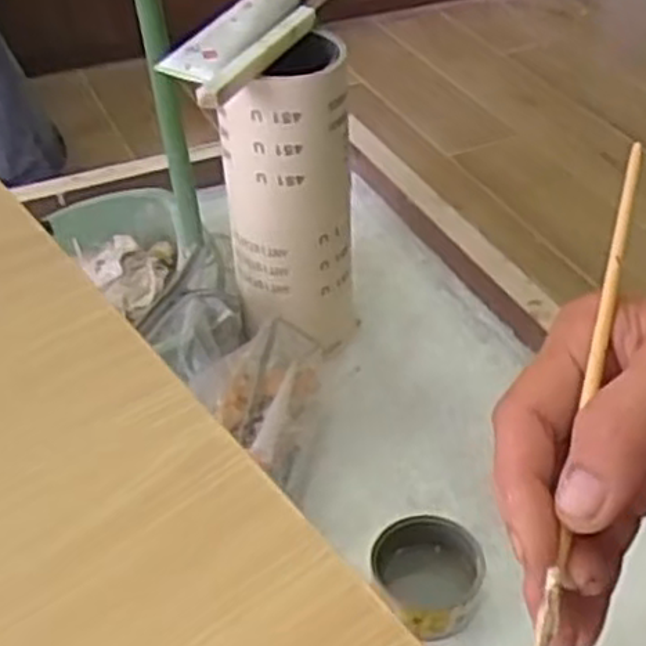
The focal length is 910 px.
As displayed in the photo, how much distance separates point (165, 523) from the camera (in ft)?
1.09

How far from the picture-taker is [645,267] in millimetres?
1713

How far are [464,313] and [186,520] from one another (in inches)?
26.57

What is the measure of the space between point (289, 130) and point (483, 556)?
14.68 inches

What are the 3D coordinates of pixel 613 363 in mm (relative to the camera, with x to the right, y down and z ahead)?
(89, 12, 274)

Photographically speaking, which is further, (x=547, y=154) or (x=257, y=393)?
(x=547, y=154)

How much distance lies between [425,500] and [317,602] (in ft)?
1.57

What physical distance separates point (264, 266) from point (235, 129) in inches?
5.48

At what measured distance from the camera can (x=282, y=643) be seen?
0.29 metres

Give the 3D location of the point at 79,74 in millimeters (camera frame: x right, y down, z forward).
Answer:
(-552, -568, 2112)

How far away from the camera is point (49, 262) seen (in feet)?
1.45

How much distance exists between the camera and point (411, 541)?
73.3cm

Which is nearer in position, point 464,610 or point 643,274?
point 464,610

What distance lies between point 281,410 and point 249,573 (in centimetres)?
48.6

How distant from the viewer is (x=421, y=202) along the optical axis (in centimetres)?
105.7

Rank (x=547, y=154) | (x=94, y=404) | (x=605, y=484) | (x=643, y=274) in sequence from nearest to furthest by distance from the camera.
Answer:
(x=605, y=484), (x=94, y=404), (x=643, y=274), (x=547, y=154)

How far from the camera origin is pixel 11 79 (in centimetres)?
159.3

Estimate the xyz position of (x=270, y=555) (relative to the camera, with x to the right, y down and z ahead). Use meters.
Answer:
(-0.018, 0.080, 0.320)

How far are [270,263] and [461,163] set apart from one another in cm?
116.6

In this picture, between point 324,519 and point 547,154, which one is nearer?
point 324,519

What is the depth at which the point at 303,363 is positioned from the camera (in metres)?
0.82

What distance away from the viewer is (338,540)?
0.75 metres

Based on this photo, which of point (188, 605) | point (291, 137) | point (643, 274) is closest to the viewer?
point (188, 605)
